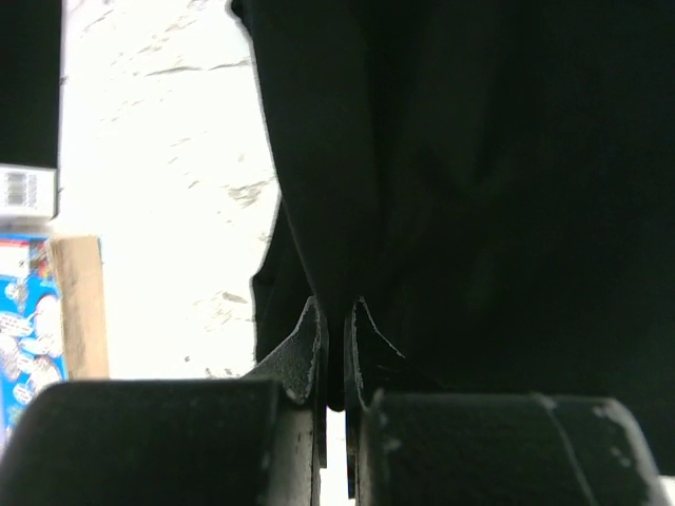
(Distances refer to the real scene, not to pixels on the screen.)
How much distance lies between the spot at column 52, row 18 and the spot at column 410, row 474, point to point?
Estimated: 0.393 m.
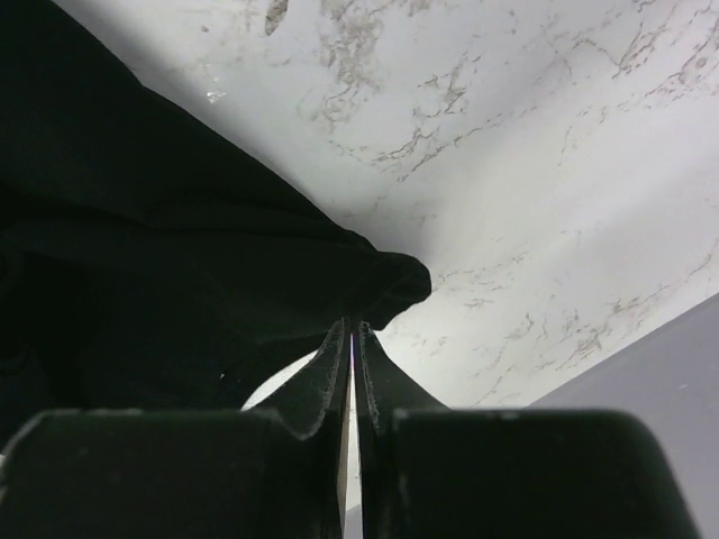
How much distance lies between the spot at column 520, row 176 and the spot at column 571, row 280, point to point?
Estimated: 0.078 m.
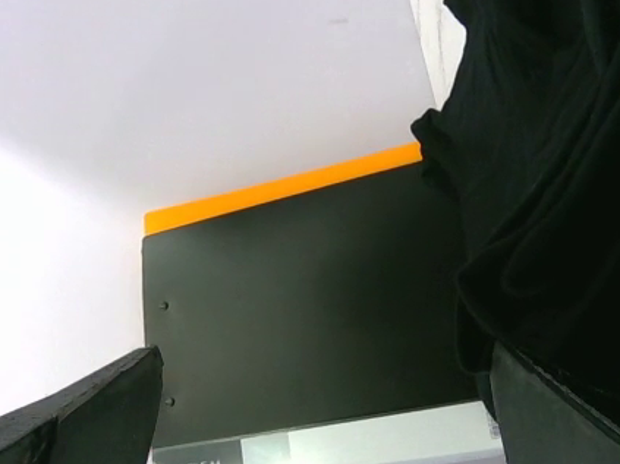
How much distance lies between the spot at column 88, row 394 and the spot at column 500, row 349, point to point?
Estimated: 0.093 m.
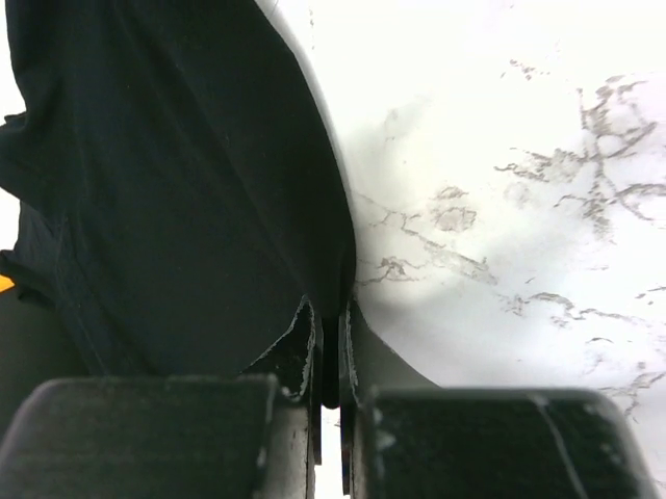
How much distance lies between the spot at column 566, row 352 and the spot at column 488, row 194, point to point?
Estimated: 0.047 m.
